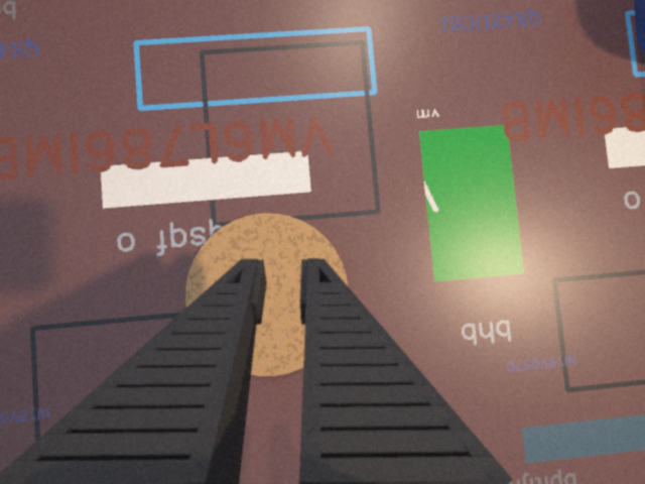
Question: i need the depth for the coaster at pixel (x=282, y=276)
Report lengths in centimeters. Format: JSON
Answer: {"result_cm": 19.7}

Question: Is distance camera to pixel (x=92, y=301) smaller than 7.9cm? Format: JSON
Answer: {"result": false}

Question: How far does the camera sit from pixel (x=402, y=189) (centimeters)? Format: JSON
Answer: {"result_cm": 20.6}

